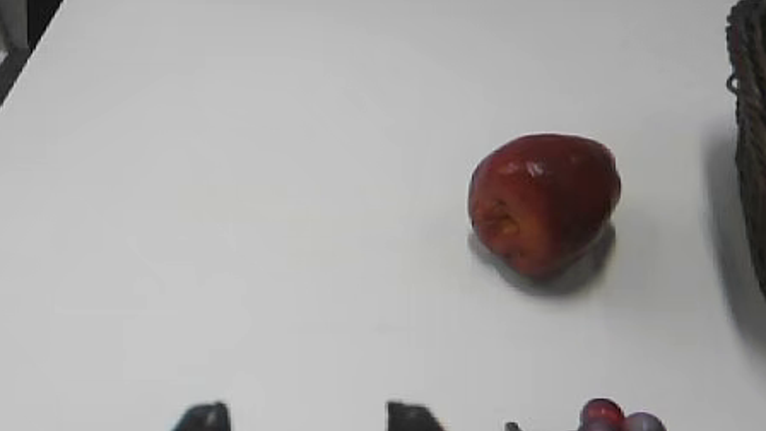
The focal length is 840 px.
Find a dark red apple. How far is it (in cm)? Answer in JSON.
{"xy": [544, 202], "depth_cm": 40.6}
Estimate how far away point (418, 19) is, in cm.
61.9
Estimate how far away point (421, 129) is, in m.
0.533
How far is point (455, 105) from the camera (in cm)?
54.8
